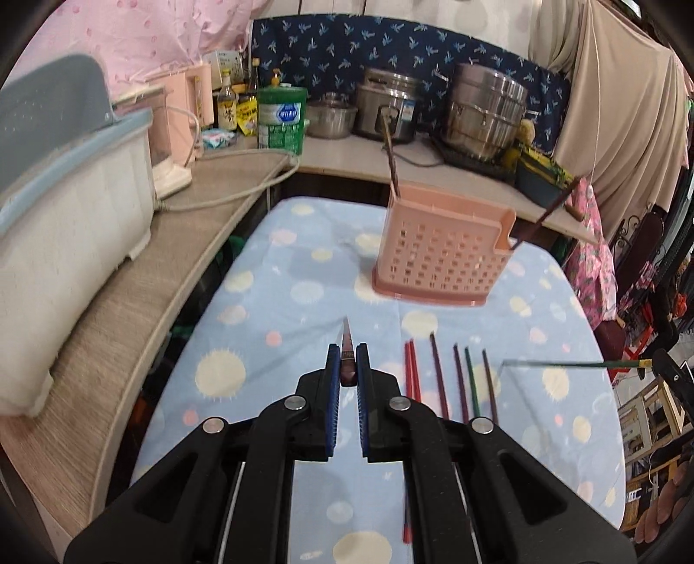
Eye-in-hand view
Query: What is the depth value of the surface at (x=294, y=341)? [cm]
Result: 30.9 cm
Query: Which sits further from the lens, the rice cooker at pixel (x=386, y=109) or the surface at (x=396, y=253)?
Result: the rice cooker at pixel (x=386, y=109)
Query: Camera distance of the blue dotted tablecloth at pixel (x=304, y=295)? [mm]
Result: 362 mm
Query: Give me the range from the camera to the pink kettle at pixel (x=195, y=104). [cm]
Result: 43.1 cm
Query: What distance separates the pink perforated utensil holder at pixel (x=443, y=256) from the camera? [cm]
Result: 32.2 cm
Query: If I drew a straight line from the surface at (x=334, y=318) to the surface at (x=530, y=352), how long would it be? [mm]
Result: 298 mm
